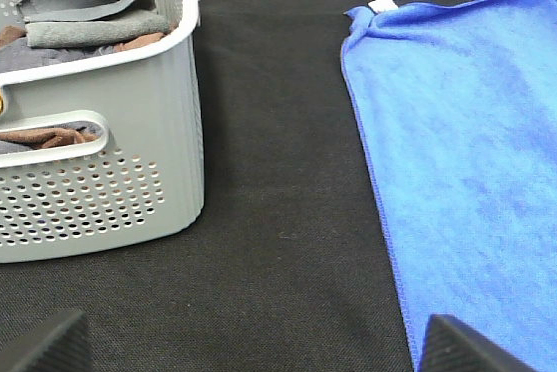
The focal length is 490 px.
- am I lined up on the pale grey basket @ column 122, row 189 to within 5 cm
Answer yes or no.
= no
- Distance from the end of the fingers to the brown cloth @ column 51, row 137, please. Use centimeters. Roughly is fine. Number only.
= 40
